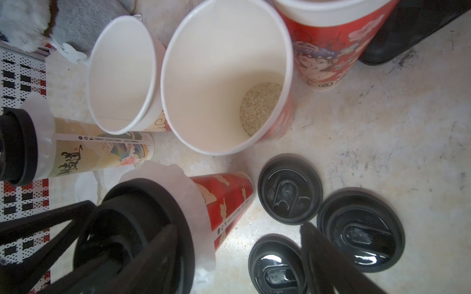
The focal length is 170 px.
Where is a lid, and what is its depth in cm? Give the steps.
Pixel: (290, 185)
Opposite edges: (260, 200), (320, 179)
Apparent size = sqrt((320 - 260)^2 + (200 - 179)^2) = 64 px
Physical size ≈ 8.5 cm
Depth = focal length * physical size / apparent size = 170 * 8.5 / 64 = 22.6 cm
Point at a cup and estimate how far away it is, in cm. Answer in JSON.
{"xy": [229, 50], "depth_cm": 13.2}
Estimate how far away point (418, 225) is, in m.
0.185
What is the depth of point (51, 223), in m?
0.120
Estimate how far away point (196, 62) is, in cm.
12.7
